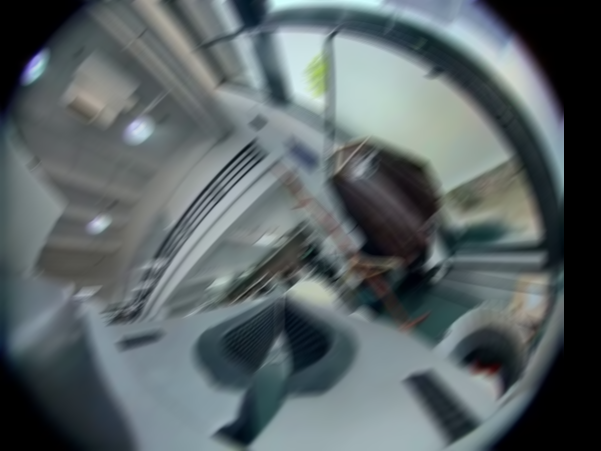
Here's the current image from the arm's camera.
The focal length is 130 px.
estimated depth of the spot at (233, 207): 2.4 m
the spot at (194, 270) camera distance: 2.7 m
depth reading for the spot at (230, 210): 2.4 m
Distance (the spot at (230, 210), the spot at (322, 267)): 1.9 m
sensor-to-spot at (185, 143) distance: 3.0 m
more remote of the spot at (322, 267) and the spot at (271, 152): The spot at (271, 152)
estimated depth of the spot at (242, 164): 2.8 m
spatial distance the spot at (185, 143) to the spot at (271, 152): 2.9 m
